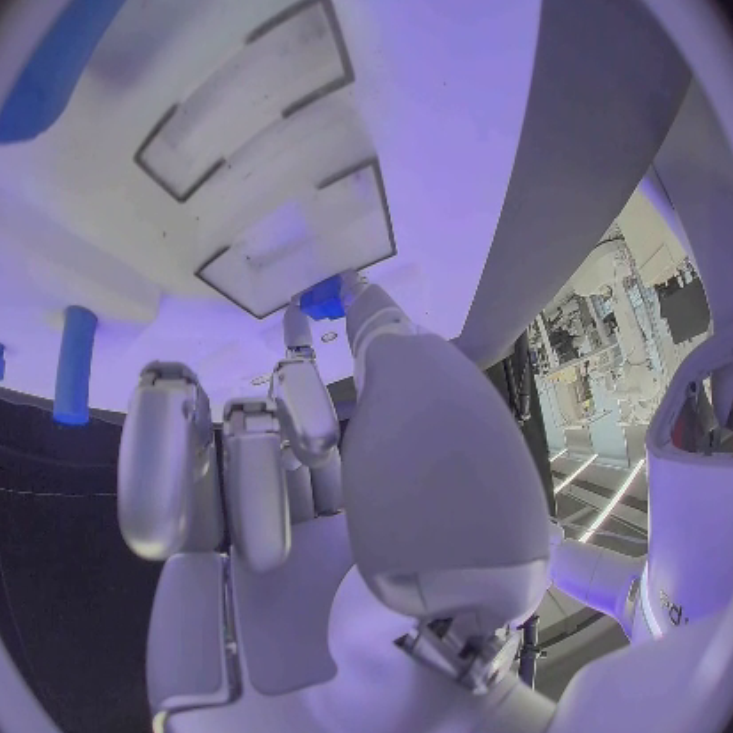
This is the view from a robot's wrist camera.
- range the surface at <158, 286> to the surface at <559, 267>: 31.2 cm.
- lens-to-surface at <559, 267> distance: 18.6 cm.
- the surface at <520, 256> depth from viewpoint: 15.5 cm.
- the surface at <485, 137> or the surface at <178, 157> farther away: The surface at <485, 137>.
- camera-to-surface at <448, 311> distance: 20.8 cm.
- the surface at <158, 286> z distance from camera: 8.7 cm.
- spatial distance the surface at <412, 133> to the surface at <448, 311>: 15.3 cm.
